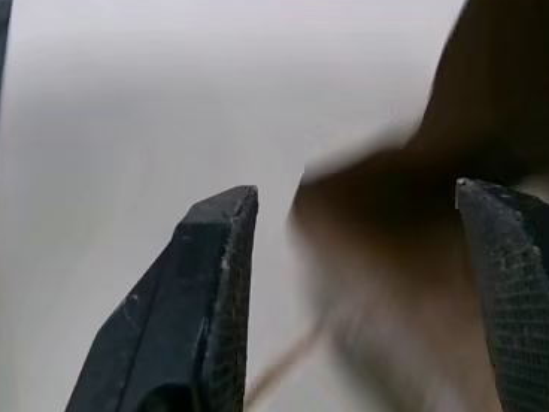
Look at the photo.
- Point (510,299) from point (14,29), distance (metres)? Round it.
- They're about 0.33 metres apart.
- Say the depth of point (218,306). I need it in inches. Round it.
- About 3 inches from the camera.
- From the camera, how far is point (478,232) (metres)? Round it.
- About 0.09 metres from the camera.
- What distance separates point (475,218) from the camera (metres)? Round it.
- Somewhere near 0.10 metres.
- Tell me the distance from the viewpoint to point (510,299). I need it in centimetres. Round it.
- I'd say 8 centimetres.
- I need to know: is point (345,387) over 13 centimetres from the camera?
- Yes
